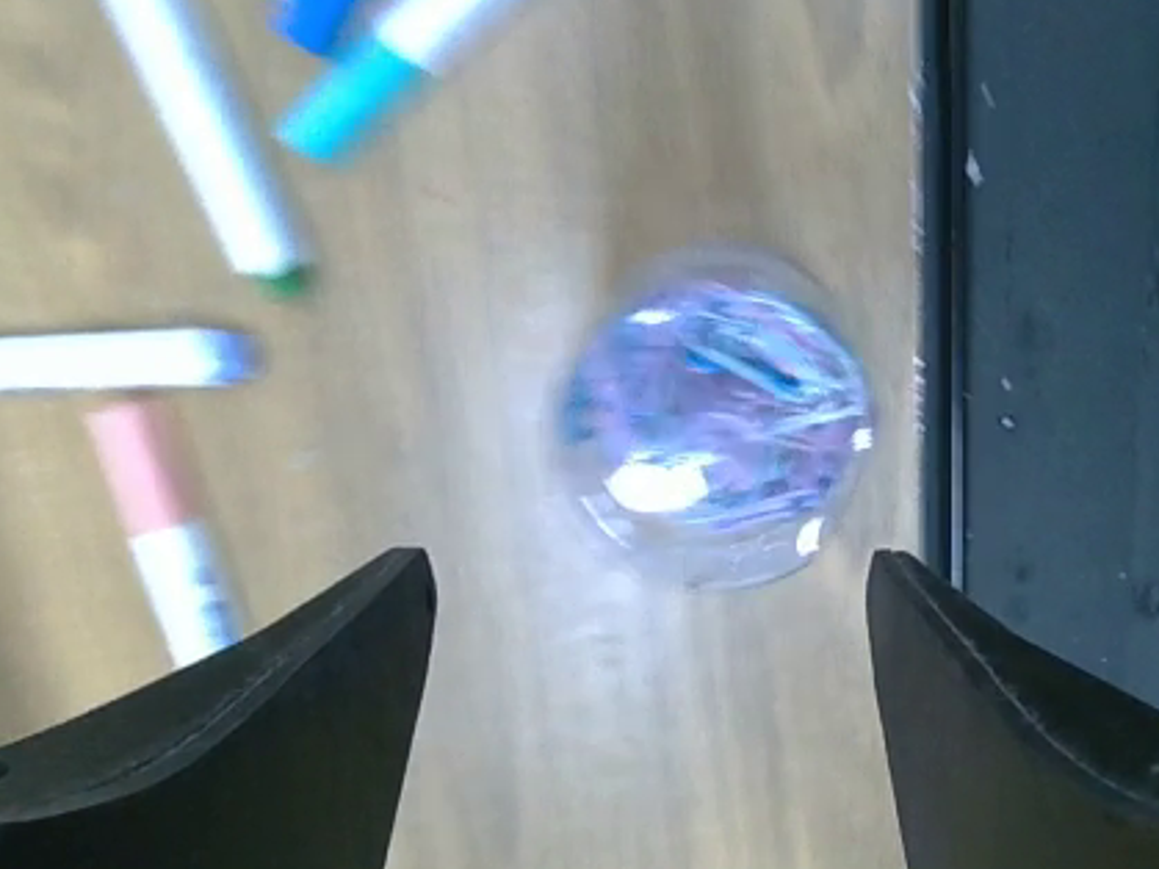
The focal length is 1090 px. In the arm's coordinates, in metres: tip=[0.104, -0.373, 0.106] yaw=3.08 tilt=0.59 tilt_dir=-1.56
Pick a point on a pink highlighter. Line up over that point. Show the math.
Pink highlighter: pixel (172, 549)
Where the gripper would land: (671, 463)
Error right in the picture ~ -0.121 m
Error up in the picture ~ -0.037 m
Picture right, in the arm's axes = (cos(yaw), sin(yaw)) = (cos(3.08), sin(3.08)) = (-0.998, 0.062)
Picture up, in the arm's axes = (-sin(yaw), cos(yaw)) = (-0.062, -0.998)
Move = error right * picture right + error up * picture up = -0.121 * (-0.998, 0.062) + (-0.037) * (-0.062, -0.998) = (0.123, 0.029) m
New position = tip + move = (0.104, -0.373) + (0.123, 0.029) = (0.227, -0.344) m
Length of the move = sqrt(0.123**2 + 0.029**2) = 0.126 m
Lined up before moving (within 0.02 m)? 0.126 >= 0.02, so no
